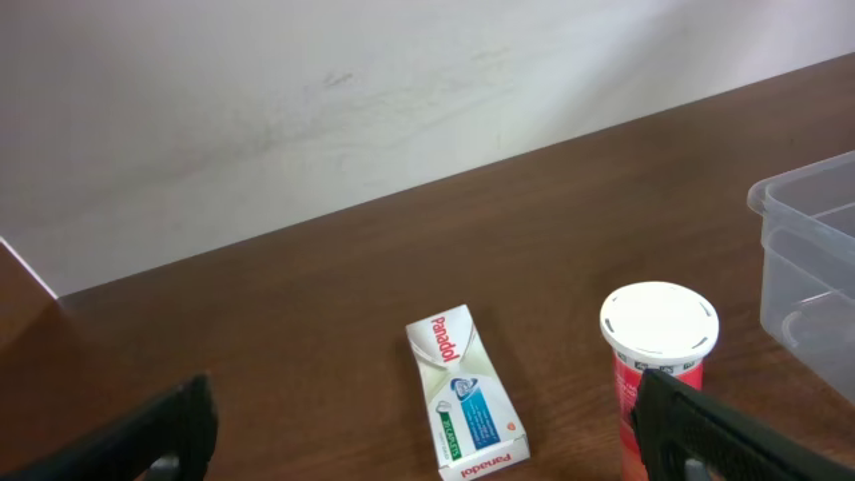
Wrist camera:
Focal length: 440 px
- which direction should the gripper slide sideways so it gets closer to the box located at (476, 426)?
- right
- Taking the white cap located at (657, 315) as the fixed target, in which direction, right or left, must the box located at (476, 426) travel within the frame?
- right
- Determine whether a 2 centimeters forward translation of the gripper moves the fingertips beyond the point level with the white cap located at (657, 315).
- nope
